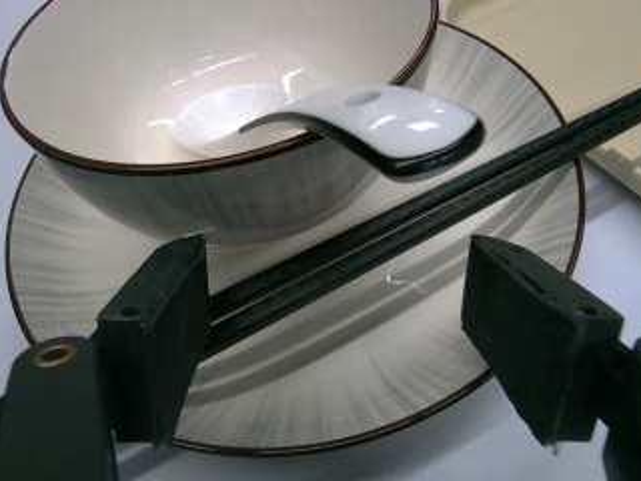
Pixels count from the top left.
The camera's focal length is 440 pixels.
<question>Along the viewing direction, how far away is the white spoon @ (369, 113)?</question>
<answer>6.9 cm.</answer>
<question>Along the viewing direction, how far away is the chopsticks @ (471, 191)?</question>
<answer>10.1 cm.</answer>
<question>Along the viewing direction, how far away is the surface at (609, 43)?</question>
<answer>20.3 cm.</answer>
